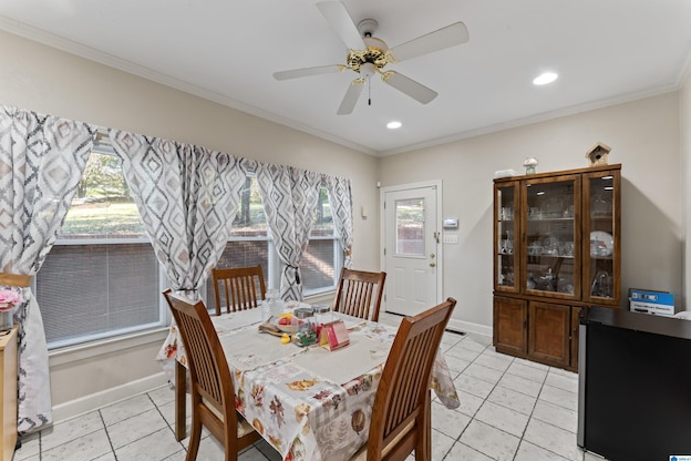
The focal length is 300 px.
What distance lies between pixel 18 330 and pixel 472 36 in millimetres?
3501

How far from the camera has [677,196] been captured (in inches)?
106

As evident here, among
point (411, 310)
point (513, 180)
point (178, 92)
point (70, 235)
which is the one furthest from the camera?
point (411, 310)

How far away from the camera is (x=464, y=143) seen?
3958mm

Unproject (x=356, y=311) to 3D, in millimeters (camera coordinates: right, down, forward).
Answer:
(81, 656, 2389)

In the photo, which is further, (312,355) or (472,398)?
(472,398)

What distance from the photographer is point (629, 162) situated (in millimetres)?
2893

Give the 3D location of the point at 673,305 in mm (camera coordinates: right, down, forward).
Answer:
(2796, 638, 2552)

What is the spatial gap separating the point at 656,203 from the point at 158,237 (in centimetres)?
444

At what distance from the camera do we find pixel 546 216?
3.13 meters

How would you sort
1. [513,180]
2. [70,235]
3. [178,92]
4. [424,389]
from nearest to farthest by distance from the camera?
[424,389] < [70,235] < [178,92] < [513,180]

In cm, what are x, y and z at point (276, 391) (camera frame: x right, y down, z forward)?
(-27, 62, 113)

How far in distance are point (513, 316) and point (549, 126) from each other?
213 cm

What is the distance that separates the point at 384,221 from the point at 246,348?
358 centimetres

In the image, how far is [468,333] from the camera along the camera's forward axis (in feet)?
12.7

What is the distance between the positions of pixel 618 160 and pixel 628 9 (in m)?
1.68

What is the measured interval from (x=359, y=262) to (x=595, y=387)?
3.07m

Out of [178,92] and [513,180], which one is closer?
[178,92]

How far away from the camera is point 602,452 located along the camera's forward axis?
1.78 meters

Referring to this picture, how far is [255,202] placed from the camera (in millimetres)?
3324

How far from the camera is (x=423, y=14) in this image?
180 cm

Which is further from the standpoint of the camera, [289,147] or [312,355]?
[289,147]

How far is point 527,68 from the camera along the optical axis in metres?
2.38
